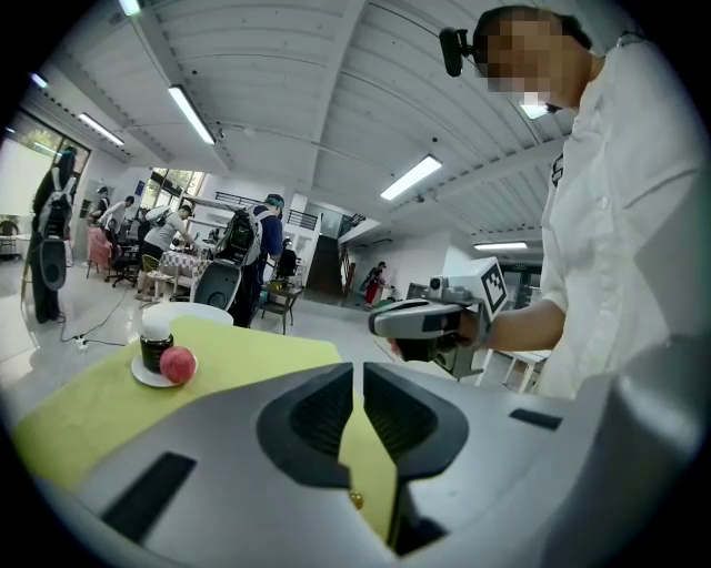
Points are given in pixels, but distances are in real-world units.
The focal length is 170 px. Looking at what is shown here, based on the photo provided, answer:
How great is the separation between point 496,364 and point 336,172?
15.408 feet

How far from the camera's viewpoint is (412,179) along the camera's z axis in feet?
5.714

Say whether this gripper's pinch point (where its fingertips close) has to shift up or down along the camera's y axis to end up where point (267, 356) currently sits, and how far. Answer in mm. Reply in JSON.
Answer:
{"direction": "down", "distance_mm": 154}

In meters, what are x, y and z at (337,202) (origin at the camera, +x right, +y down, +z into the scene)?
(-0.404, -1.655, 3.281)

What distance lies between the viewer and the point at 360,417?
0.291 meters

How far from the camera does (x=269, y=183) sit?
115.96 inches

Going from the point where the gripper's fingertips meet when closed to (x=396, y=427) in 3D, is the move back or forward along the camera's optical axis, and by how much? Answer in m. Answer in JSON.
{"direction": "back", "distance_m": 0.037}

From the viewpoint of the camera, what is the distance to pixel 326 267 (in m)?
4.621

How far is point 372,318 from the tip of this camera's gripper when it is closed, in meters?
0.070

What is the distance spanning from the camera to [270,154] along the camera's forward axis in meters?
2.222

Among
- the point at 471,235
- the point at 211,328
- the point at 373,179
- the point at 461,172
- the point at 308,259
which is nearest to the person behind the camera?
the point at 211,328

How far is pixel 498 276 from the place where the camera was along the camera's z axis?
18.4cm

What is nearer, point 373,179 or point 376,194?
point 373,179

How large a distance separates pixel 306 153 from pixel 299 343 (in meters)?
2.765

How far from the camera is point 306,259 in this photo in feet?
14.435

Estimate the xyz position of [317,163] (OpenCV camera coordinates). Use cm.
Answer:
(-64.0, -192.5, 235.9)

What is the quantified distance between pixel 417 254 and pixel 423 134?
2.776 m

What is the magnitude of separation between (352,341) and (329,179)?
2.892 meters

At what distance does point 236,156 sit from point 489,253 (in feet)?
19.415

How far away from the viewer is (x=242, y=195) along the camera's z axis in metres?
3.535

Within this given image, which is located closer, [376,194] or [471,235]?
[376,194]

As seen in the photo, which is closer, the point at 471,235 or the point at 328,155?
the point at 328,155

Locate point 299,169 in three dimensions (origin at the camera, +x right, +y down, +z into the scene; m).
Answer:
(-1.019, -2.016, 2.580)

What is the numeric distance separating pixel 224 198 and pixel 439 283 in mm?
5241

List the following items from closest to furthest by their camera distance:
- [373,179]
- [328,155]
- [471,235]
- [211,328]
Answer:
[211,328] → [328,155] → [373,179] → [471,235]

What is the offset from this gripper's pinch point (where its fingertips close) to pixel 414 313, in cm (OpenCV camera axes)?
(5.2, -2.1, 5.7)

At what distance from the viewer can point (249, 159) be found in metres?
2.347
